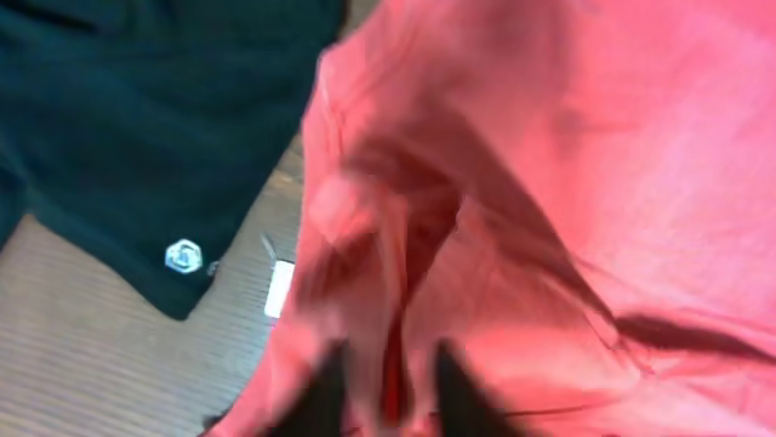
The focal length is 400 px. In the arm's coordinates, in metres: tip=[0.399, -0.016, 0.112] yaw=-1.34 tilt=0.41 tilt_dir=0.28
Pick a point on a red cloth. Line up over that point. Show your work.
Red cloth: pixel (546, 182)
Spot straight below the gripper: (393, 274)
Offset right in the image ~ 0.077 m
Offset up in the image ~ 0.049 m
Image right, in the arm's axes = (cos(yaw), sin(yaw)) = (cos(-1.34), sin(-1.34)) = (0.229, -0.973)
Image up, in the arm's axes = (-sin(yaw), cos(yaw)) = (0.973, 0.229)
Move = offset right * image right + offset up * image up = 0.077 * (0.229, -0.973) + 0.049 * (0.973, 0.229) = (0.065, -0.064) m
New position = tip + move = (0.399, -0.016) + (0.065, -0.064) = (0.464, -0.080) m
Distance to move = sqrt(0.065**2 + (-0.064)**2) = 0.091 m
Lined up before moving (within 0.02 m)? 0.091 >= 0.02, so no
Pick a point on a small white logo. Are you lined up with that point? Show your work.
Small white logo: pixel (183, 256)
Spot straight below the gripper: (393, 274)
Offset right in the image ~ -0.114 m
Offset up in the image ~ 0.007 m
Image right, in the arm's axes = (cos(yaw), sin(yaw)) = (cos(-1.34), sin(-1.34)) = (0.229, -0.973)
Image up, in the arm's axes = (-sin(yaw), cos(yaw)) = (0.973, 0.229)
Move = offset right * image right + offset up * image up = -0.114 * (0.229, -0.973) + 0.007 * (0.973, 0.229) = (-0.019, 0.113) m
New position = tip + move = (0.399, -0.016) + (-0.019, 0.113) = (0.380, 0.097) m
Distance to move = sqrt((-0.019)**2 + 0.113**2) = 0.115 m
Lined up (within 0.02 m)? 0.115 >= 0.02, so no
